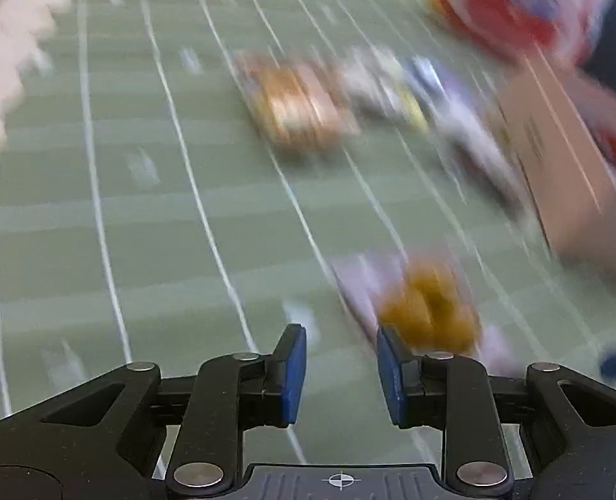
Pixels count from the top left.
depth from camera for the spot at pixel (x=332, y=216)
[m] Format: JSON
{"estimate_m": 0.258}
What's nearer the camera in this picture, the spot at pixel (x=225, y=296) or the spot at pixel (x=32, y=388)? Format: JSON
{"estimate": "spot at pixel (x=32, y=388)"}
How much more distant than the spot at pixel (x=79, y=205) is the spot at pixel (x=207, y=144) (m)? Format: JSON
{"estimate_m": 0.052}
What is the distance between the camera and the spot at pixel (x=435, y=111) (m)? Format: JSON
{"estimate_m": 0.314}
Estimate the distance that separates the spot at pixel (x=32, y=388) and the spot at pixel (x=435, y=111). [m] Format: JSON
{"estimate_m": 0.290}
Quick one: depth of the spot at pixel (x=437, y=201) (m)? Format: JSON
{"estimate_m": 0.298}
